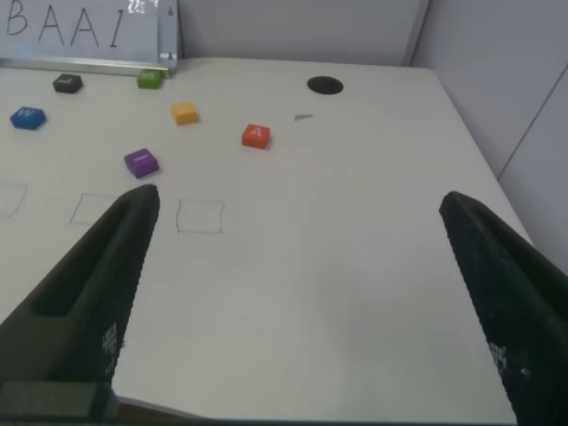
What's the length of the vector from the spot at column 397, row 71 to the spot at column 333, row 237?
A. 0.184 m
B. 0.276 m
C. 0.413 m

C

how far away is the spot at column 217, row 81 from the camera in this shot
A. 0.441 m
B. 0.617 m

B

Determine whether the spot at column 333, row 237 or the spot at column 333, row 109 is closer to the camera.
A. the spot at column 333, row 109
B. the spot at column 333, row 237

B

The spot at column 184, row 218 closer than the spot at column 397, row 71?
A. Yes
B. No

A

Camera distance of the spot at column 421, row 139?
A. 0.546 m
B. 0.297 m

A

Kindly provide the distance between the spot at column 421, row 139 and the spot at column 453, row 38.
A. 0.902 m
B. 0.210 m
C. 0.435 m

B

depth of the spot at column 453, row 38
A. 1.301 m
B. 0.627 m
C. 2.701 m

B

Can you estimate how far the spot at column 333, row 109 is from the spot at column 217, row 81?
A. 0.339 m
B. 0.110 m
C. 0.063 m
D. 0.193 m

D

